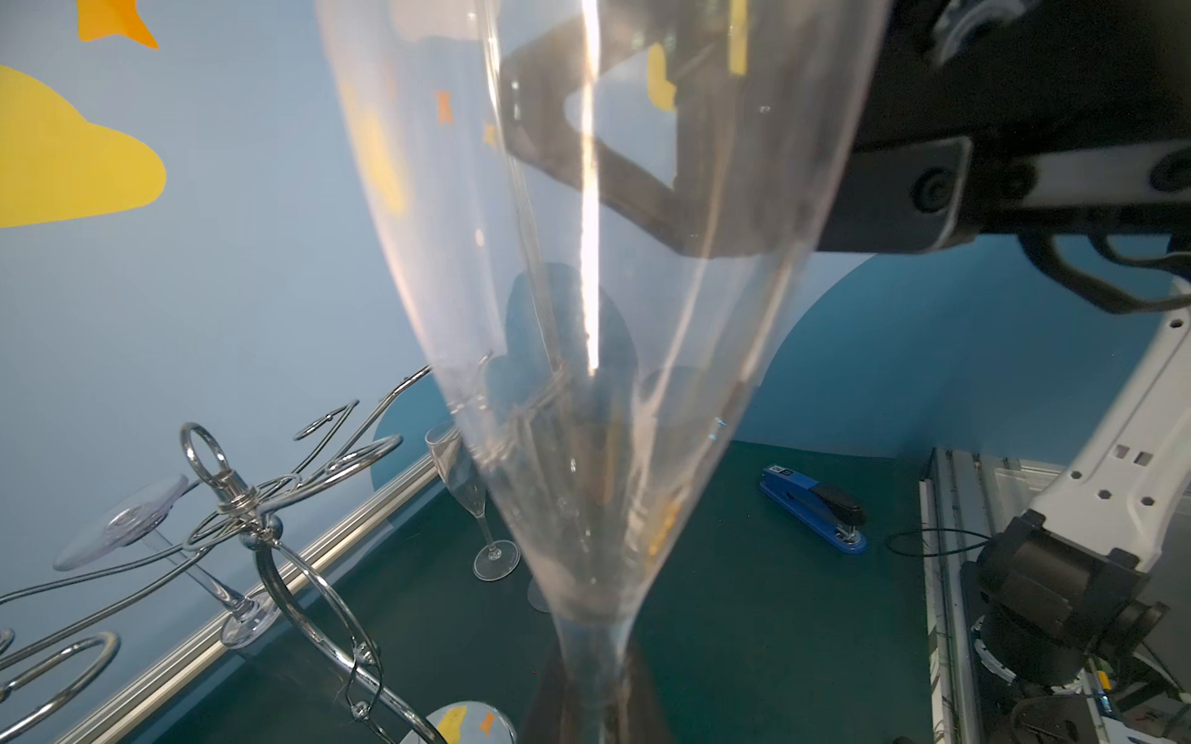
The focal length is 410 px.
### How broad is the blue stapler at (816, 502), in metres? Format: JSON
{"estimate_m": 0.06}

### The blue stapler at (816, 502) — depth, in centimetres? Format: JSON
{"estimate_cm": 53}

